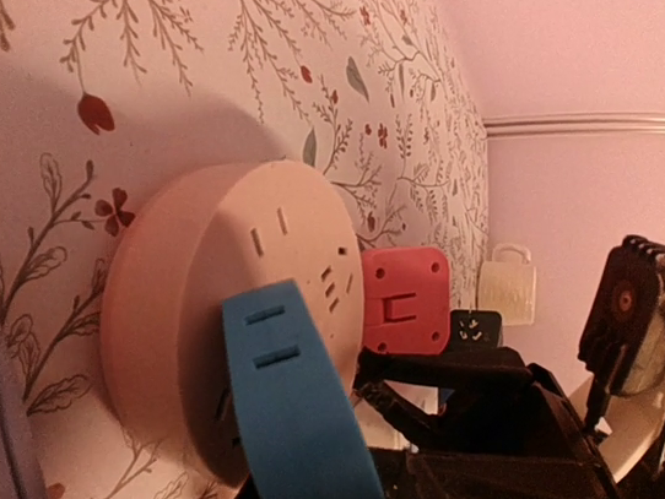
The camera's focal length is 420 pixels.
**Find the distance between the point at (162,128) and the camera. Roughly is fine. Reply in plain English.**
The point at (162,128) lies at roughly 11 cm from the camera.

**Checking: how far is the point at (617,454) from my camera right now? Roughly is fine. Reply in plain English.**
The point at (617,454) sits 12 cm from the camera.

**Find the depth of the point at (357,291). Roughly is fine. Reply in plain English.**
Seen from the camera, the point at (357,291) lies at a depth of 16 cm.

